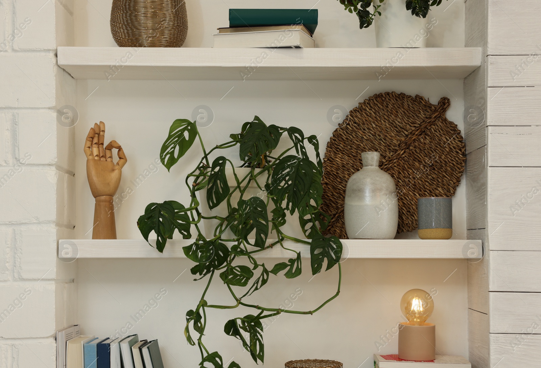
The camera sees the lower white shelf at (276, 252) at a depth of 165 cm.
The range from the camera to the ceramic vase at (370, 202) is 168 cm.
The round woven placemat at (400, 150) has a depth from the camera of 181 cm.
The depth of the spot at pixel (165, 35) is 174 cm.
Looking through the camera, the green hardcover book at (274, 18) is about 167 cm away.
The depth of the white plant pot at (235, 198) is 170 cm.
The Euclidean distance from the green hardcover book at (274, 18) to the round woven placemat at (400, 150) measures 48 cm.
